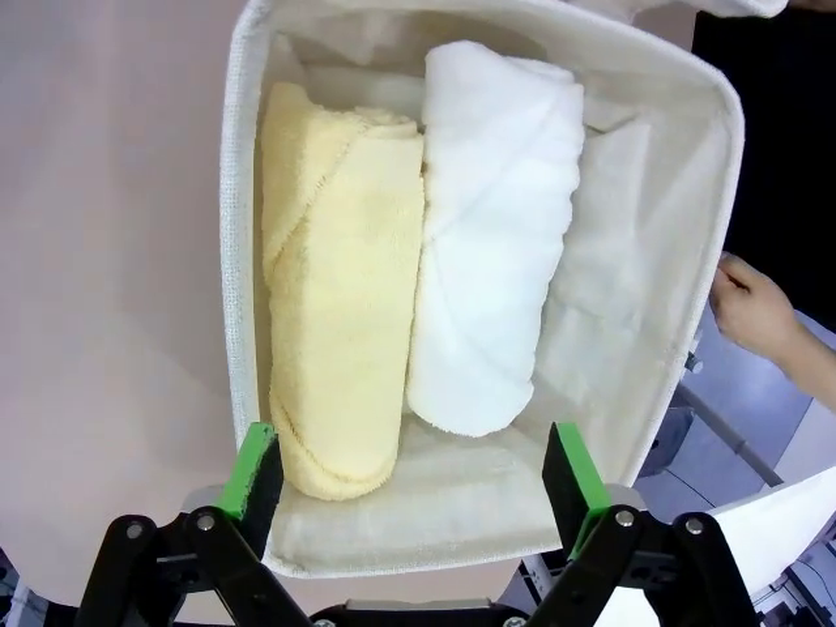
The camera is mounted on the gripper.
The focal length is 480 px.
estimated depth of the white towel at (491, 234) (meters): 0.213
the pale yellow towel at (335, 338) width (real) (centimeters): 7.2
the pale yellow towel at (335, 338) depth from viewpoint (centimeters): 22.3
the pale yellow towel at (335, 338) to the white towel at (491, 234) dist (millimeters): 88
